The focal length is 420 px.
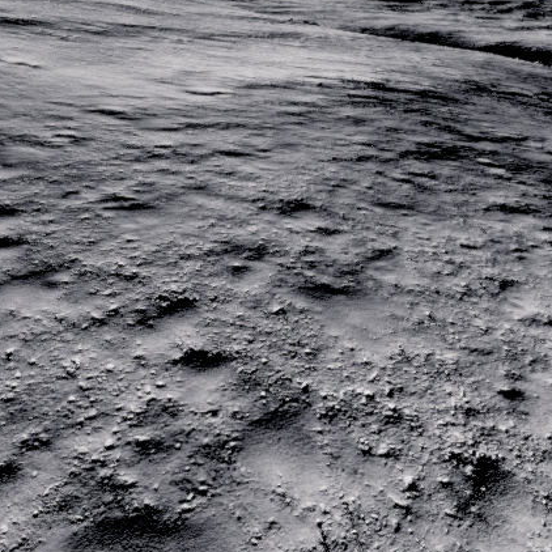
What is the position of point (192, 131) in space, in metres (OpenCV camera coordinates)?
(-2.53, -4.40, 12.15)

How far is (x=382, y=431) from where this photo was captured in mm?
4923

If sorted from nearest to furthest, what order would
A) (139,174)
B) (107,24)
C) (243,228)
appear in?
(243,228)
(139,174)
(107,24)

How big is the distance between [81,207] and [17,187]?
1.59m

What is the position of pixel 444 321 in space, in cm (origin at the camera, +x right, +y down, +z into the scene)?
(254, 65, 669)

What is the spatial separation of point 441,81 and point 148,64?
58.1 feet

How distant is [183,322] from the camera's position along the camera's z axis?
5763 mm

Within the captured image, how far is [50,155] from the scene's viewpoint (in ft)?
31.1

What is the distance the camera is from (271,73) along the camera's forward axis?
20967 millimetres

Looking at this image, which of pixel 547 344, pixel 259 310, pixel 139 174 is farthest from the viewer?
pixel 139 174

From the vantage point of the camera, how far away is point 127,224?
754cm

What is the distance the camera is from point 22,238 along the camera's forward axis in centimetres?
675

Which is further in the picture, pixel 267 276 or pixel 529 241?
pixel 529 241

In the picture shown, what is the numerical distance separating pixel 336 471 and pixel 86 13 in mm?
39052

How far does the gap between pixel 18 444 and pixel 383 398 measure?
3.98 m

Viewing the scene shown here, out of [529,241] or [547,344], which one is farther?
[529,241]

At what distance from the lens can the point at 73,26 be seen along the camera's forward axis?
26.0m

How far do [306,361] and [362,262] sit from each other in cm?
275

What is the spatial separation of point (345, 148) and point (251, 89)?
7.21 metres

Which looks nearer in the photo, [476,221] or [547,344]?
[547,344]

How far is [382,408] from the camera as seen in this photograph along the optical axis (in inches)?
204

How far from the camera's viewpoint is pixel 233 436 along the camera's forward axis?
4565mm

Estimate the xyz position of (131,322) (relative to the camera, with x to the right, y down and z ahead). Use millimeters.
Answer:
(-1958, 605, 5606)
